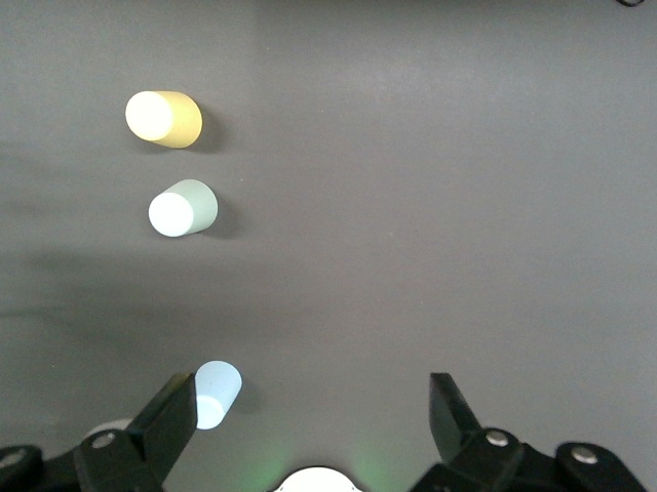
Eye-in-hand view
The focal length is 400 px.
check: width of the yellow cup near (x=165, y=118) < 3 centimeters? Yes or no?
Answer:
no
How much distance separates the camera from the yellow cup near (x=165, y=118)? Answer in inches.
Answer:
18.7 inches
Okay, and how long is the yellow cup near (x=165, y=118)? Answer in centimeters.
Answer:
10.1 centimeters
